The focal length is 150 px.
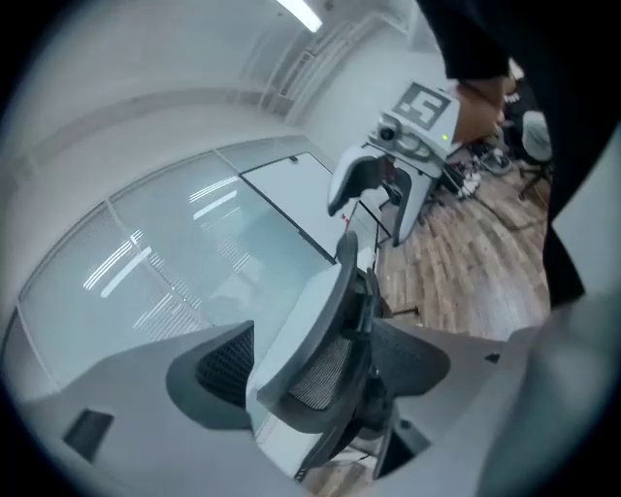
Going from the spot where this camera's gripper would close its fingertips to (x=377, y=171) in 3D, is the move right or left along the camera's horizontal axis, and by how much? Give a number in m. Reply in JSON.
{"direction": "right", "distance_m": 0.085}

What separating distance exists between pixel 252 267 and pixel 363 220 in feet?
5.74

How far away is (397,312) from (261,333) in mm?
1165

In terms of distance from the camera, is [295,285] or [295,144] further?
[295,144]

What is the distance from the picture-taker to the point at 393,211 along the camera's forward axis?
2576mm

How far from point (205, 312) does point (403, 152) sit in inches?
41.48

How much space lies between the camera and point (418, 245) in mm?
1485

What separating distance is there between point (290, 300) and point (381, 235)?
180.6 centimetres

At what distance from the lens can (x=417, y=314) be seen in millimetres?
992

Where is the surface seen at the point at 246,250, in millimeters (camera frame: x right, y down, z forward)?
(-473, 17, 1033)

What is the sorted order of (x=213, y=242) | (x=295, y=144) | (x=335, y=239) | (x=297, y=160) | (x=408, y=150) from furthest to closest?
1. (x=295, y=144)
2. (x=297, y=160)
3. (x=335, y=239)
4. (x=213, y=242)
5. (x=408, y=150)

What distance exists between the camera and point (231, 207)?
3.567 ft

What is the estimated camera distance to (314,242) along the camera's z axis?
3.285 ft

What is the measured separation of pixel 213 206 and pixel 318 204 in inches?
33.87

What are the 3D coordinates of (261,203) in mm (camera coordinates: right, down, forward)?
(-457, -422, 1286)

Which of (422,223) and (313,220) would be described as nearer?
(313,220)

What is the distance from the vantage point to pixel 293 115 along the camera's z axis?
2.25m

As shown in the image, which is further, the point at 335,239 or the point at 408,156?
the point at 335,239

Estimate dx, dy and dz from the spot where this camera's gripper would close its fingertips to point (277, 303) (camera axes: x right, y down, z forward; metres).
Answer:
(-0.251, 0.341, 0.892)

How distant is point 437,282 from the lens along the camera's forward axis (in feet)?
3.36

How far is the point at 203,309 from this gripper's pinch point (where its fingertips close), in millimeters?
934

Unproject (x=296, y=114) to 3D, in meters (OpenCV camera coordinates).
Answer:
(-0.277, -2.611, 2.229)

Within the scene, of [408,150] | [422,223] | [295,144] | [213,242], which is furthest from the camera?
[295,144]

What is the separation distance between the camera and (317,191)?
1.31 meters

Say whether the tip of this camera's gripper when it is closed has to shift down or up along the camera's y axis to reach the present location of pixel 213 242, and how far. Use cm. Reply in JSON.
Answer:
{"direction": "up", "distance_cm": 9.9}

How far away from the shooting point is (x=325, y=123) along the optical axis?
2353mm

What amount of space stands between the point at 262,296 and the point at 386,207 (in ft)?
9.46
